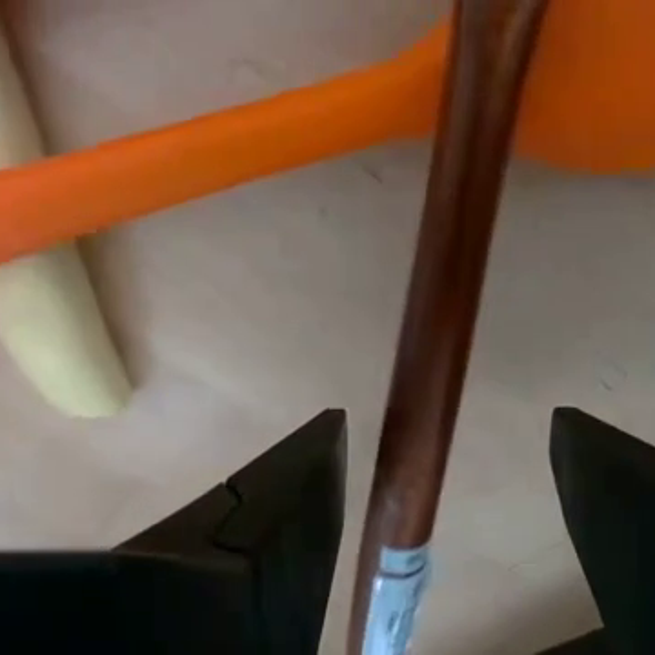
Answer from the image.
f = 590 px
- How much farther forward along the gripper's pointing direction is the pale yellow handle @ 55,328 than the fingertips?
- 0.6 centimeters
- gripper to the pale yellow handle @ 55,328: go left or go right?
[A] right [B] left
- [B] left
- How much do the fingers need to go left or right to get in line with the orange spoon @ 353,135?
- left 1.5 centimeters
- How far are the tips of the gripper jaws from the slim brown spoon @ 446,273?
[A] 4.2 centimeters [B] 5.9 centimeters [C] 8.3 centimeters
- [A] 4.2 centimeters
